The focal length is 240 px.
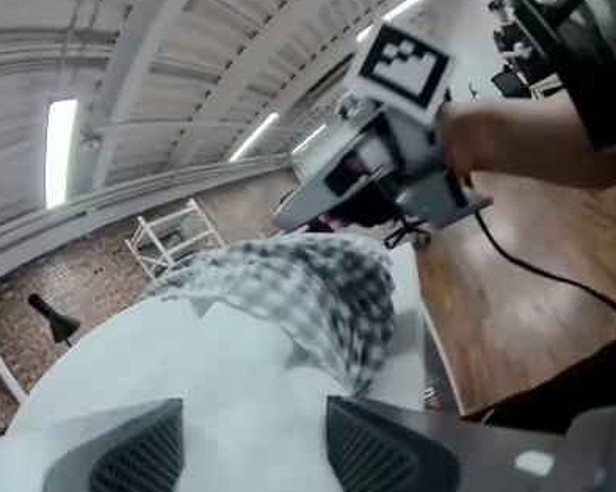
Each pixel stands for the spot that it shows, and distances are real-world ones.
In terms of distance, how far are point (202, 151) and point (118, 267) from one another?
262.1cm

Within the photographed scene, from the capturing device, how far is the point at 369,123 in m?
0.174

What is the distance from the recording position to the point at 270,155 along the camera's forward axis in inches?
205.98

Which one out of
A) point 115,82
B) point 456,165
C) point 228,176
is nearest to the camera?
point 456,165

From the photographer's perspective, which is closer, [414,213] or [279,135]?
[414,213]

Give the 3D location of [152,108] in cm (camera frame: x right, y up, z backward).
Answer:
(-172.6, 172.7, -229.6)

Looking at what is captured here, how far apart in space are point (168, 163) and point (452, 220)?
168.00 inches

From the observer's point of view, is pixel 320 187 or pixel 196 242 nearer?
pixel 320 187

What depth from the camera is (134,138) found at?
2.435 meters

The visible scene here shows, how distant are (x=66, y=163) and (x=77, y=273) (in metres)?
1.481

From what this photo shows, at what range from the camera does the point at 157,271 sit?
280.0 cm

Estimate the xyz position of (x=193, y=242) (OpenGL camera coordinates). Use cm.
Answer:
(-150.4, 8.5, -292.0)

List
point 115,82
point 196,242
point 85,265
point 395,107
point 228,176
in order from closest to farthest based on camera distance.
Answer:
point 395,107 < point 115,82 < point 85,265 < point 196,242 < point 228,176

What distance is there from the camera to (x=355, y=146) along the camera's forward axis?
0.181m

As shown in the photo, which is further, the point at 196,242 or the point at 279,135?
the point at 279,135

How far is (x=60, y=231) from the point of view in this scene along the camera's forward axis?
194.4 cm

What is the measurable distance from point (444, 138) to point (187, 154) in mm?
3940

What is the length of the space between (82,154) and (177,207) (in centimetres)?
183.4

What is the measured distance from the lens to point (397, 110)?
0.534 feet

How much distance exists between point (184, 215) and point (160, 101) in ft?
5.108

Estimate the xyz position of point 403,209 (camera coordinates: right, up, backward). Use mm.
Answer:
(84, 33, -214)

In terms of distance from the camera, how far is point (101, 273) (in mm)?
2195

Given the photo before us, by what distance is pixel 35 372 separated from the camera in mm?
1145
